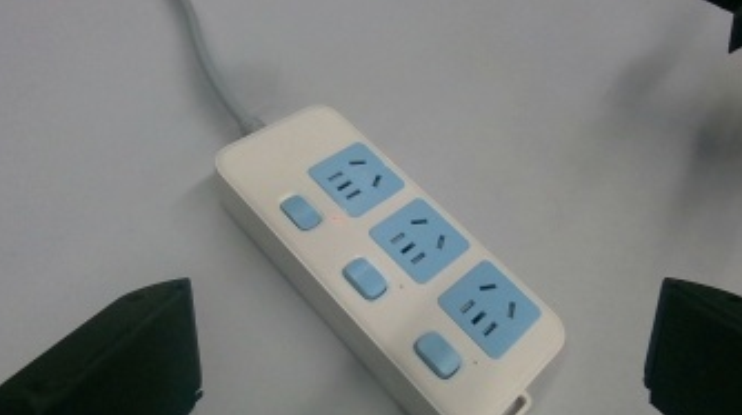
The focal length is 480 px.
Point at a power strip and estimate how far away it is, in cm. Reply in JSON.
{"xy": [452, 331], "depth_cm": 19.1}
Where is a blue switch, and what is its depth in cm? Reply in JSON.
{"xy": [358, 271], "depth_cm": 19.6}
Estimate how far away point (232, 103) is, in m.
0.255
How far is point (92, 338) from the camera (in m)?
0.067
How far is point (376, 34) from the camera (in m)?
0.329
